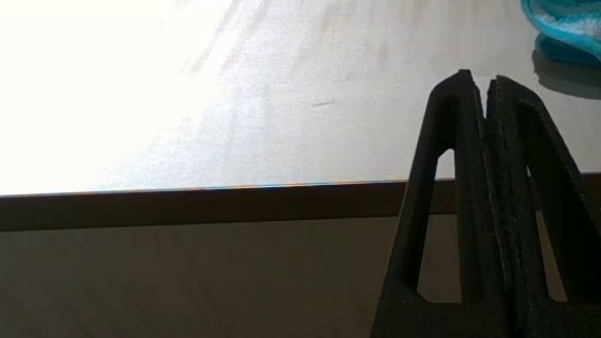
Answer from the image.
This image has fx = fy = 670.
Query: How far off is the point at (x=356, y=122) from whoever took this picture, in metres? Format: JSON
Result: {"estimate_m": 0.293}
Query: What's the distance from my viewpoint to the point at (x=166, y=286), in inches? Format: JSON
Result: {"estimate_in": 12.3}
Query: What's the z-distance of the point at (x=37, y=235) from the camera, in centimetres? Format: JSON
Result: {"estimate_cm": 29.6}
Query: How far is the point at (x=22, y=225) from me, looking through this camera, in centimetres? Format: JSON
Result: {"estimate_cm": 29.5}
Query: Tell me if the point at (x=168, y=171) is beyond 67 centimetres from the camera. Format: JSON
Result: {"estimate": false}
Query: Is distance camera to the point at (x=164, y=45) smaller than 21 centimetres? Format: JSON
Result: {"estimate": false}
